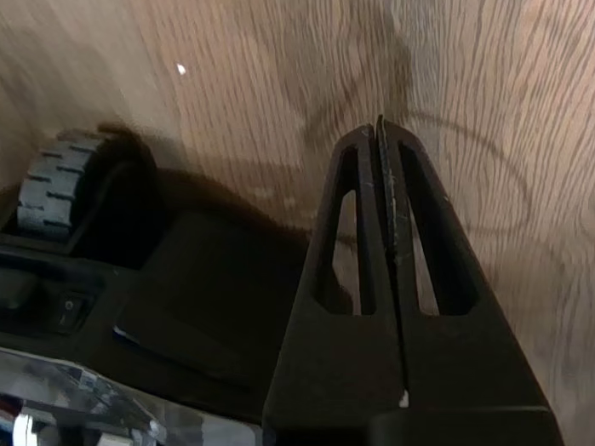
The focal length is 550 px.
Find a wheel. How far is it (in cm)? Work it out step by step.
Location: (78, 156)
Endpoints: (22, 233), (103, 134)
Size in the image = sqrt((103 - 22)^2 + (233 - 134)^2) = 128 px
Actual size ≈ 10.8 cm
Depth = focal length * actual size / size in the image = 550 * 10.8 / 128 = 46.4 cm
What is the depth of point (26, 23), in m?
0.481
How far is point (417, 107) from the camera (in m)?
0.457
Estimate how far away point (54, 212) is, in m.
0.457
